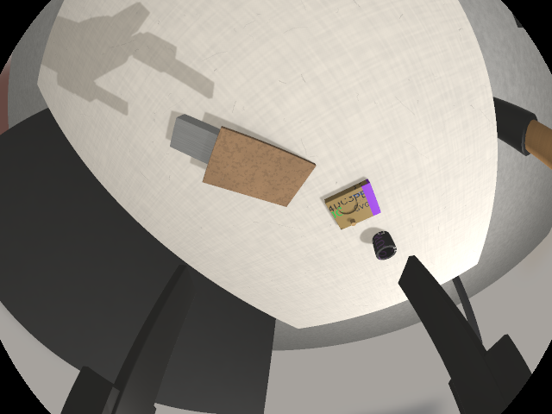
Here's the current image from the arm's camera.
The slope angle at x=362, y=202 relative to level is 1°.
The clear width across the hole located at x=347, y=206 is 2.9 cm.
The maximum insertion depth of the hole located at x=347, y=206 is 0.4 cm.
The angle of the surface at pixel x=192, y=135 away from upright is 90°.
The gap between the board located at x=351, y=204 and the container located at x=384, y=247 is 5.0 cm.
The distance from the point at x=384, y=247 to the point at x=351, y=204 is 9.2 cm.
